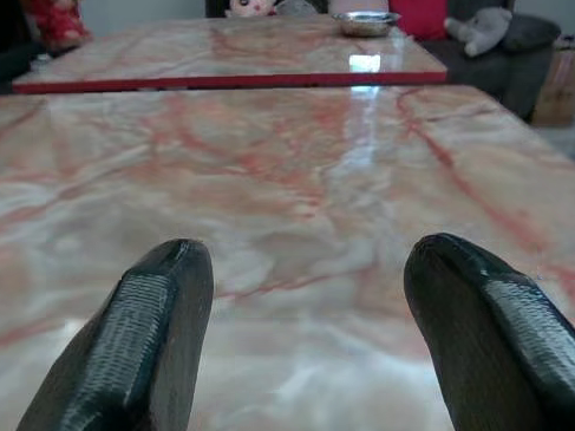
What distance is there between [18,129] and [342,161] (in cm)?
47.3

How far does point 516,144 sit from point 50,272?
1.703 ft

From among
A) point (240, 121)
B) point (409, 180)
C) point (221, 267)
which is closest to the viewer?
point (221, 267)

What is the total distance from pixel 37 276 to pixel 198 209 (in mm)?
149

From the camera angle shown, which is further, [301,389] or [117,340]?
[301,389]

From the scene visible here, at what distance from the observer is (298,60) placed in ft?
3.31

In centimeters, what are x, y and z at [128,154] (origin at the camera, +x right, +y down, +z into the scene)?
(-19.1, -7.4, 57.8)

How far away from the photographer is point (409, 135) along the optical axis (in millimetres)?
615

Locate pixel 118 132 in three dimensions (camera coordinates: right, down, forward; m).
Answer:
(-0.228, -0.112, 0.650)

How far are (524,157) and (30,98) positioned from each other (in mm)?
782

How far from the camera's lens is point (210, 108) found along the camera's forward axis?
0.74 meters

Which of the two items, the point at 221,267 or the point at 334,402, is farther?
the point at 221,267

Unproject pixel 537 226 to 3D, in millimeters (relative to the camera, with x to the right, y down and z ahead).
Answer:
(213, 9, 413)

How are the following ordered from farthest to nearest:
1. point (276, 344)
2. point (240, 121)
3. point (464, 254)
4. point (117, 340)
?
point (240, 121), point (276, 344), point (464, 254), point (117, 340)

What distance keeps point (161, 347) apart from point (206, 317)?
40 mm

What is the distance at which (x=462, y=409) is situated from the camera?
0.259 ft

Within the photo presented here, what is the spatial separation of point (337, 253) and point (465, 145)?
286 mm

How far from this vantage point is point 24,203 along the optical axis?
0.47 meters

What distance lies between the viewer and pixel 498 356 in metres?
0.07

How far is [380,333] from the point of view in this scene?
302 millimetres

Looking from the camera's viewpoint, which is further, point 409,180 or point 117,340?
point 409,180

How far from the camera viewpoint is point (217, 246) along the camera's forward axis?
1.292 feet

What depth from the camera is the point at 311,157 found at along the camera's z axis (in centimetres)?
55.7
